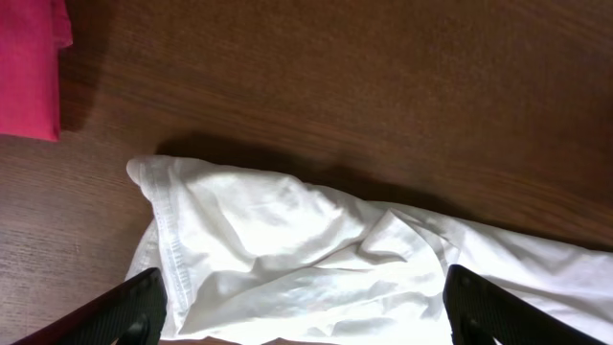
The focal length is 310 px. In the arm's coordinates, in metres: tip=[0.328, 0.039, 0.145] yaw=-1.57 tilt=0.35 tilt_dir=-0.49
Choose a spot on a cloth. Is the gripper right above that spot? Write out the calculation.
Cloth: at (299, 263)
Where the gripper would land: (275, 195)
Gap right in the picture ≈ 0.017 m
Gap up in the picture ≈ -0.053 m
Picture right, in the arm's axes = (cos(yaw), sin(yaw)) = (cos(-1.57), sin(-1.57)) = (0.001, -1.000)
Picture up, in the arm's axes = (-sin(yaw), cos(yaw)) = (1.000, 0.001)
Move = gap right × picture right + gap up × picture up = 0.017 × (0.001, -1.000) + (-0.053) × (1.000, 0.001) = (-0.053, -0.017) m
Goal = tip + move = (0.328, 0.039) + (-0.053, -0.017) = (0.275, 0.022) m
Distance to move = √((-0.053)² + (-0.017)²) = 0.056 m
Lined up (within 0.02 m)? 0.056 ≥ 0.02, so no
